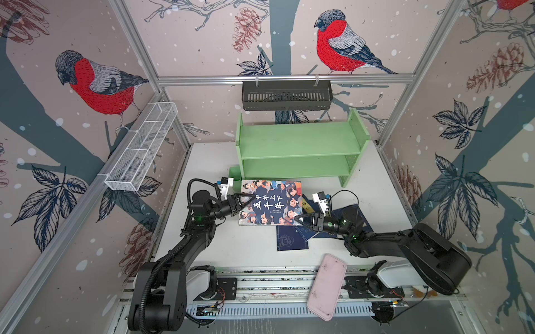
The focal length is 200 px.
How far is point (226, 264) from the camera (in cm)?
81.1
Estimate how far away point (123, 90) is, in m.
0.774
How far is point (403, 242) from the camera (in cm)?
47.7
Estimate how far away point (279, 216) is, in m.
0.751
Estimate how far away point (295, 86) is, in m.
0.945
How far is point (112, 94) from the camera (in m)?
0.723
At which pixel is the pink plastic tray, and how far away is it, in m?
(326, 290), 0.717 m
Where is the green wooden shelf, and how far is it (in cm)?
(303, 150), 81.8 cm
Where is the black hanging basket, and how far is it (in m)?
(257, 95), 0.950 m
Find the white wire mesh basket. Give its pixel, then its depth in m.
(128, 173), 0.707 m
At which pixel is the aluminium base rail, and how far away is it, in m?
(262, 292), 0.747 m
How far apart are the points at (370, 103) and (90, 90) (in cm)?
117.1
